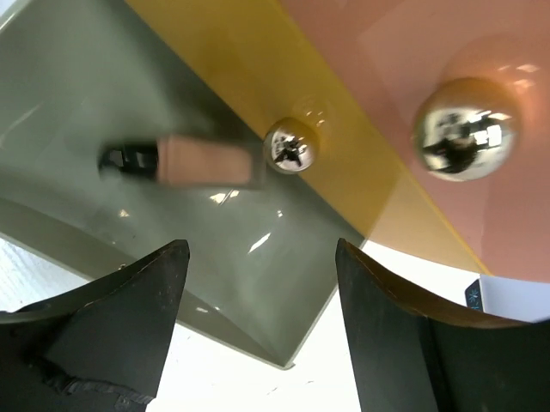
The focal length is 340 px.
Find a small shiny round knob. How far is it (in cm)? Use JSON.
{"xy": [290, 143], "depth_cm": 13.0}
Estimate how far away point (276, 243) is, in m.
0.257
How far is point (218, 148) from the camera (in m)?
0.207
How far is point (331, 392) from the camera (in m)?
0.363
